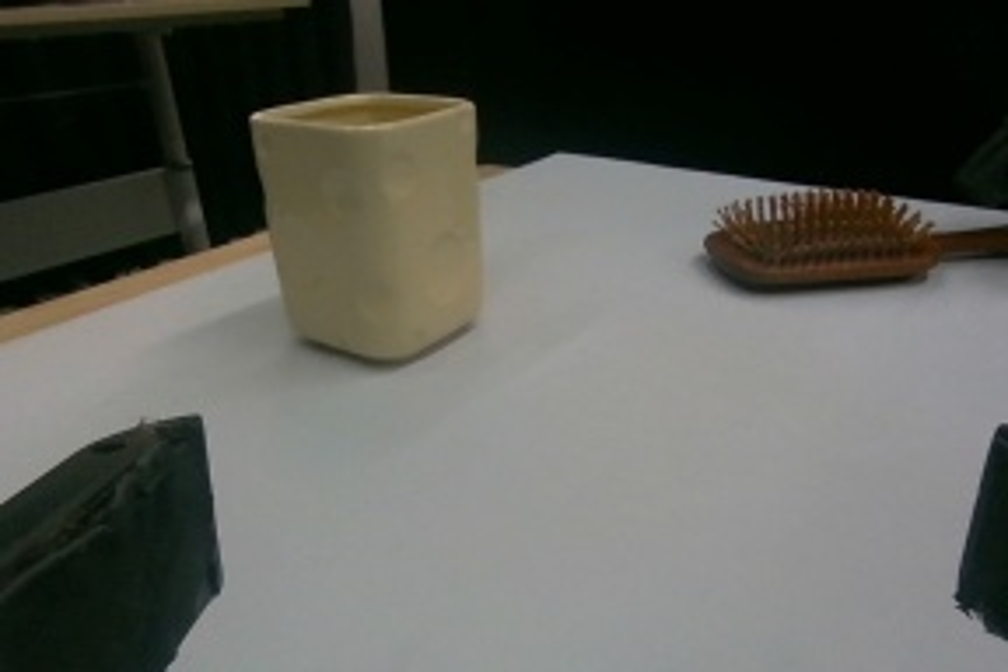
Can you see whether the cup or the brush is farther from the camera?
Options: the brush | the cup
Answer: the brush
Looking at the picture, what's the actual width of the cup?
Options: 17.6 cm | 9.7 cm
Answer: 9.7 cm
